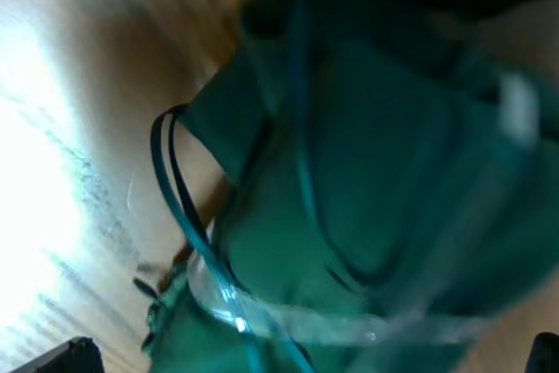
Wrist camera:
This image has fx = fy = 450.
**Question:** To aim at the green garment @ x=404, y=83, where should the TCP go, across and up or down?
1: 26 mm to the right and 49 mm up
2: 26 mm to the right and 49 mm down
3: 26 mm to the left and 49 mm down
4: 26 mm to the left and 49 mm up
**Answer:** 1: 26 mm to the right and 49 mm up

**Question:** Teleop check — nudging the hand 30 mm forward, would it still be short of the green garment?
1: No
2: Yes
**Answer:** 2: Yes

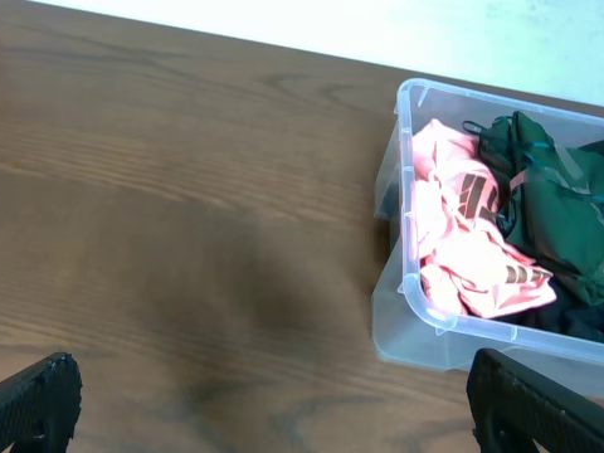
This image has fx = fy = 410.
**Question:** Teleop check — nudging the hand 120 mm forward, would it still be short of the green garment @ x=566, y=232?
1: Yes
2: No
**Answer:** 1: Yes

